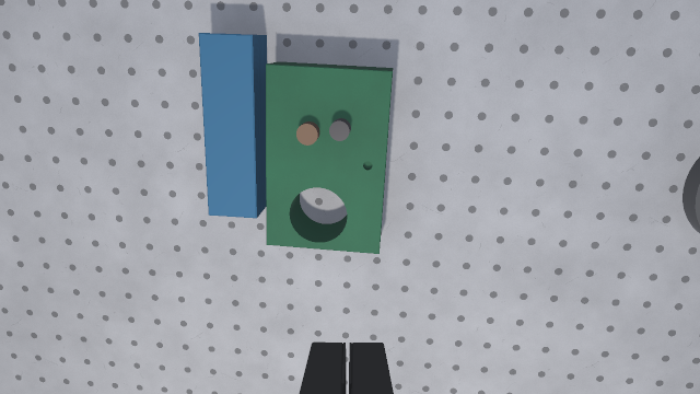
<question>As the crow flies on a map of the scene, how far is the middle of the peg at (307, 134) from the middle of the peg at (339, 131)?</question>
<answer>0.022 m</answer>
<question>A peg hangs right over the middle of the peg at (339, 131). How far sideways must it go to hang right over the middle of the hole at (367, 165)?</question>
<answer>0.032 m</answer>
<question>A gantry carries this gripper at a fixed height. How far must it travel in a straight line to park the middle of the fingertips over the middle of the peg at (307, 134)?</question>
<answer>0.054 m</answer>
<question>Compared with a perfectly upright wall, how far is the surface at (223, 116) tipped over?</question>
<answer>90°</answer>
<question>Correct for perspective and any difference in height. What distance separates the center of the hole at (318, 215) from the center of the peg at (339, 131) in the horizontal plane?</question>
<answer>0.066 m</answer>
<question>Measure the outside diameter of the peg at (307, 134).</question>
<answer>0.015 m</answer>
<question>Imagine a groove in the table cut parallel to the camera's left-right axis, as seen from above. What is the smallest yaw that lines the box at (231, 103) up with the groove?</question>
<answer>88°</answer>
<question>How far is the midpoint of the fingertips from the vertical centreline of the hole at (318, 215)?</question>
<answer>0.056 m</answer>
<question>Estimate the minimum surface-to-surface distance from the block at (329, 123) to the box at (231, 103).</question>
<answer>0.007 m</answer>
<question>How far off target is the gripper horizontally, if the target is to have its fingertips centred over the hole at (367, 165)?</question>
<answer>0.008 m</answer>
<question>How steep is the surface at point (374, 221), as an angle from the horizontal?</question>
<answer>0°</answer>
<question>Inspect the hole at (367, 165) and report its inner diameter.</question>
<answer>0.006 m</answer>
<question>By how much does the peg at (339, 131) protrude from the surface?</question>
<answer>0.012 m</answer>
